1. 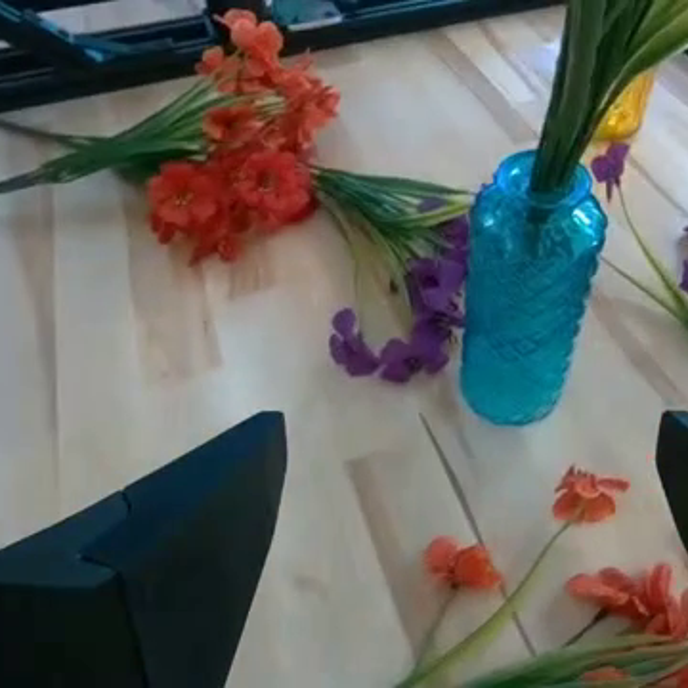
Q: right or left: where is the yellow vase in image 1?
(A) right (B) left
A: (A) right
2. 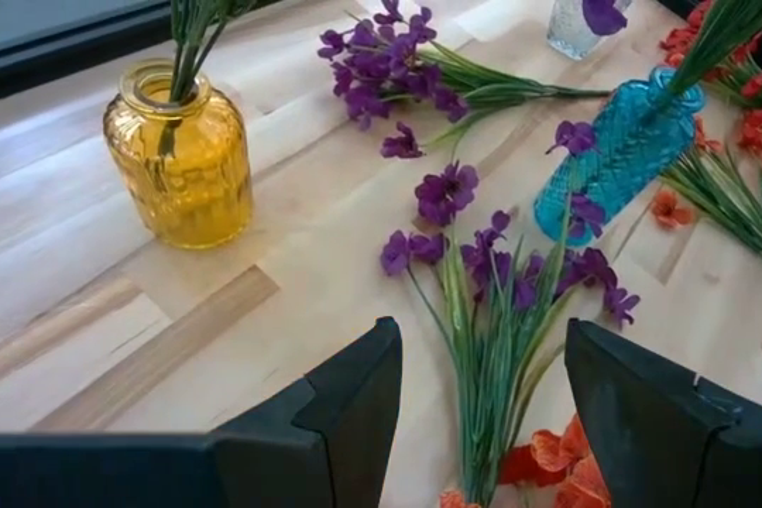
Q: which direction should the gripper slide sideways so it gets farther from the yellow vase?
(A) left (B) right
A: (B) right
